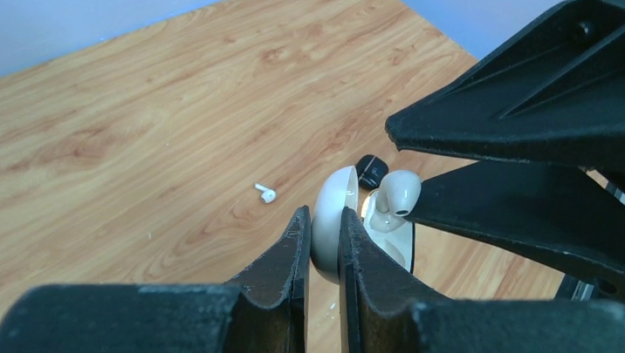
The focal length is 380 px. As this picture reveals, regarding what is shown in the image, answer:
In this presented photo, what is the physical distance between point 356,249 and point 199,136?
446mm

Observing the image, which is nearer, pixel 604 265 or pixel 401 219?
pixel 604 265

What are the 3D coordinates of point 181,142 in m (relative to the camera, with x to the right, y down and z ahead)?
(-0.170, -0.044, 0.499)

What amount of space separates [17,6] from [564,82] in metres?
0.57

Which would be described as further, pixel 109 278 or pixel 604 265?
pixel 109 278

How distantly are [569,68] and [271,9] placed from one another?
653mm

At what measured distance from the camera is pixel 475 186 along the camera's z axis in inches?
6.08

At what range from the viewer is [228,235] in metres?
0.45

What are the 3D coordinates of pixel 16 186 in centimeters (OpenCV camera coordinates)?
(-32.3, 1.1, 42.4)

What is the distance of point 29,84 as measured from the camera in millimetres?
494

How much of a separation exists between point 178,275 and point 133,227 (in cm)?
7.7

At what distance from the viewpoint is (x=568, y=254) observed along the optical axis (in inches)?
5.01

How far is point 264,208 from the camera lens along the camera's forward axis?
18.72 inches

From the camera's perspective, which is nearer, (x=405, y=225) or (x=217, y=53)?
(x=405, y=225)

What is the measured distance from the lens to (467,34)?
77.9 centimetres

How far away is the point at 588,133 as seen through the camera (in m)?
0.10

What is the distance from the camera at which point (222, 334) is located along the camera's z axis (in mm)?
35

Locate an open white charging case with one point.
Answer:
(335, 221)
